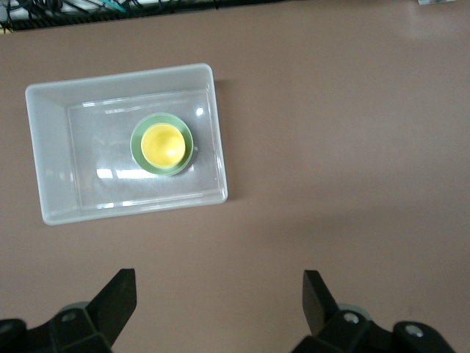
Input: what is distance of the cup to the camera
Output: Around 55.2cm.
Input: I'd like to know the width of the bowl.
Output: Around 12.2cm.
Input: Along the viewing direction, how far away is the box?
Output: Around 52.2cm.
Input: Give me the range from the camera to the bowl.
Output: Around 56.2cm.
